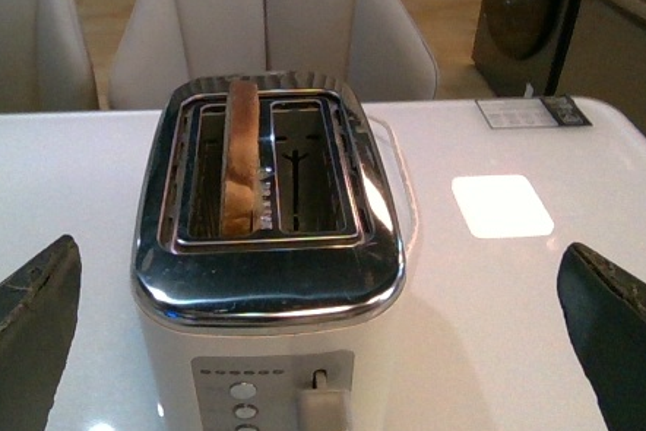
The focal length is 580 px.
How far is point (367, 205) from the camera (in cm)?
34.5
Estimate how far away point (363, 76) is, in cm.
93.2
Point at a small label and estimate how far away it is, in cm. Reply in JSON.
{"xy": [529, 110], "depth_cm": 78.6}
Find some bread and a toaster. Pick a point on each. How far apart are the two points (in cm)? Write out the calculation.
Bread: at (238, 158), depth ≈ 34.3 cm
Toaster: at (272, 355), depth ≈ 29.0 cm
Offset across the image ≈ 9.8 cm
Depth offset = 34.3 − 29.0 = 5.3 cm
Straight-line distance = √(offset across the image² + depth offset²) = √(9.8² + 5.3²) = 11.1 cm
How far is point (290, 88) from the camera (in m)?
0.452
